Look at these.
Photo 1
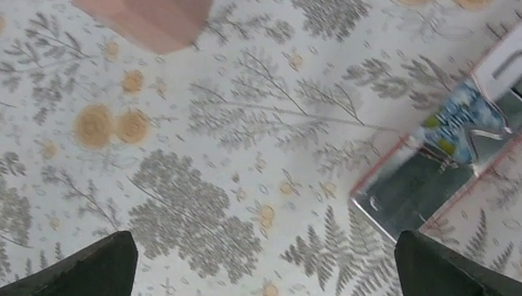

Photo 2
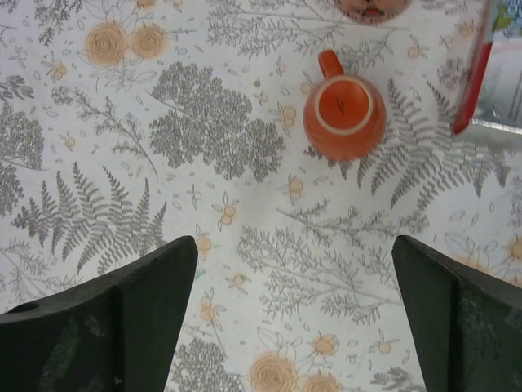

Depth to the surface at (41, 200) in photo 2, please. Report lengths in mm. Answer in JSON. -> {"answer_mm": 349}
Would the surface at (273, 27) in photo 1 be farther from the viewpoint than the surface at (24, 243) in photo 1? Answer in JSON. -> {"answer": false}
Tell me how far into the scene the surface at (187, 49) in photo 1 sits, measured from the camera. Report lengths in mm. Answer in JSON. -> {"answer_mm": 396}
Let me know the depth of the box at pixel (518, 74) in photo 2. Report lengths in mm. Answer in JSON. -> {"answer_mm": 211}
